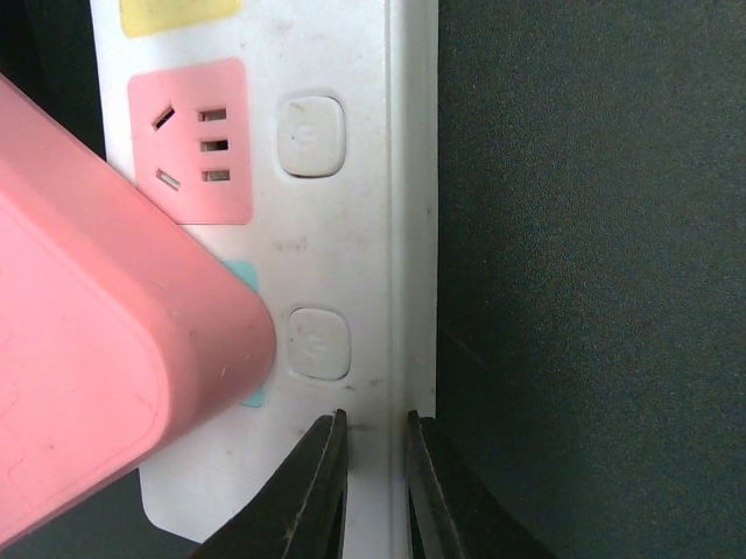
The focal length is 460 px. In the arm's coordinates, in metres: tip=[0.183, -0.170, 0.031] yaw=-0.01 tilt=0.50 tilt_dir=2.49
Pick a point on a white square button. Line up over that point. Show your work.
White square button: at (311, 121)
Going straight down, the gripper lands at: (377, 440)
Gap right in the picture ~ -0.010 m
Gap up in the picture ~ 0.064 m
Picture right, in the arm's axes = (cos(yaw), sin(yaw)) = (cos(-0.01), sin(-0.01)) = (1.000, -0.010)
Picture up, in the arm's axes = (-sin(yaw), cos(yaw)) = (0.010, 1.000)
Move = gap right * picture right + gap up * picture up = -0.010 * (1.000, -0.010) + 0.064 * (0.010, 1.000) = (-0.009, 0.064) m
Target = tip + move = (0.183, -0.170) + (-0.009, 0.064) = (0.174, -0.106) m
Distance to move = sqrt((-0.009)**2 + 0.064**2) = 0.065 m
Already lined up (within 0.02 m)? 0.065 >= 0.02, so no
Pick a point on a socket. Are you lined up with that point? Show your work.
Socket: at (188, 111)
Going straight down, the gripper lands at: (377, 440)
Gap right in the picture ~ -0.040 m
Gap up in the picture ~ 0.069 m
Picture right, in the arm's axes = (cos(yaw), sin(yaw)) = (cos(-0.01), sin(-0.01)) = (1.000, -0.010)
Picture up, in the arm's axes = (-sin(yaw), cos(yaw)) = (0.010, 1.000)
Move = gap right * picture right + gap up * picture up = -0.040 * (1.000, -0.010) + 0.069 * (0.010, 1.000) = (-0.039, 0.069) m
Target = tip + move = (0.183, -0.170) + (-0.039, 0.069) = (0.144, -0.101) m
Distance to move = sqrt((-0.039)**2 + 0.069**2) = 0.079 m
Lined up (within 0.02 m)? 0.079 >= 0.02, so no
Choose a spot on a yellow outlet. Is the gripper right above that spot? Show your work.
Yellow outlet: at (154, 18)
Going straight down, the gripper lands at: (377, 440)
Gap right in the picture ~ -0.047 m
Gap up in the picture ~ 0.088 m
Picture right, in the arm's axes = (cos(yaw), sin(yaw)) = (cos(-0.01), sin(-0.01)) = (1.000, -0.010)
Picture up, in the arm's axes = (-sin(yaw), cos(yaw)) = (0.010, 1.000)
Move = gap right * picture right + gap up * picture up = -0.047 * (1.000, -0.010) + 0.088 * (0.010, 1.000) = (-0.046, 0.088) m
Target = tip + move = (0.183, -0.170) + (-0.046, 0.088) = (0.137, -0.082) m
Distance to move = sqrt((-0.046)**2 + 0.088**2) = 0.099 m
Lined up (within 0.02 m)? 0.099 >= 0.02, so no
